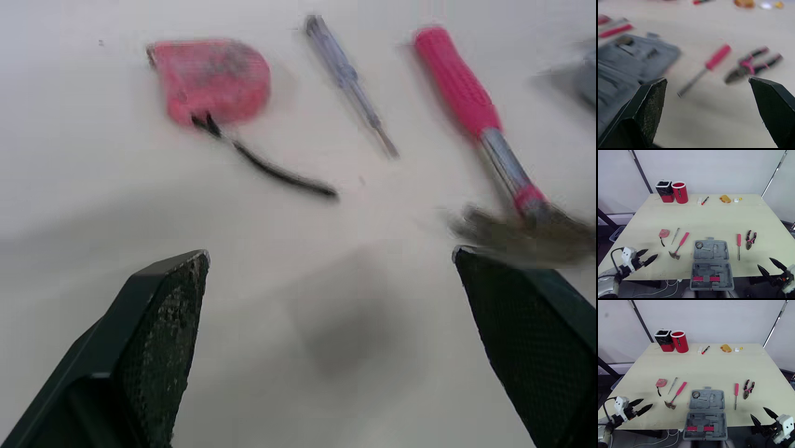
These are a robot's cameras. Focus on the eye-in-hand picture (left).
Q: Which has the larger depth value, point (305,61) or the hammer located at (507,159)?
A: point (305,61)
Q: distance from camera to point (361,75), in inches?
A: 8.6 inches
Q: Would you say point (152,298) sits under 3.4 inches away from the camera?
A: yes
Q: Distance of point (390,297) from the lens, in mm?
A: 135 millimeters
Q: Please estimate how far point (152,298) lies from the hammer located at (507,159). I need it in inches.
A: 7.1 inches
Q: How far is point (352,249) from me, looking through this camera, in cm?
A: 14.8 centimeters
